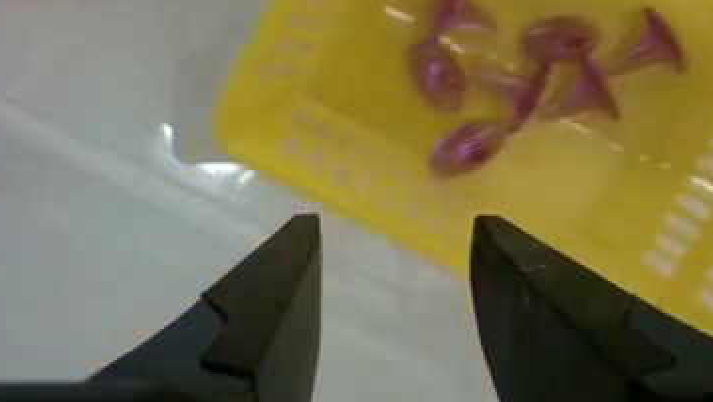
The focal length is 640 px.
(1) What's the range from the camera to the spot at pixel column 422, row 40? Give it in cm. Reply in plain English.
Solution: Looks like 19.5 cm.
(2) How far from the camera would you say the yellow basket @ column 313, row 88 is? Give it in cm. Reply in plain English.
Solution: 19.6 cm or so.
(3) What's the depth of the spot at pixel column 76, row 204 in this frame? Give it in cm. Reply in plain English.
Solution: The depth is 20.5 cm.
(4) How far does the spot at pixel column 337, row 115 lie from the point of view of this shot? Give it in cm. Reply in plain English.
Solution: The spot at pixel column 337, row 115 sits about 19.9 cm away.
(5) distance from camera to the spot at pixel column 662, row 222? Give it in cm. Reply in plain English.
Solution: Looks like 21.1 cm.
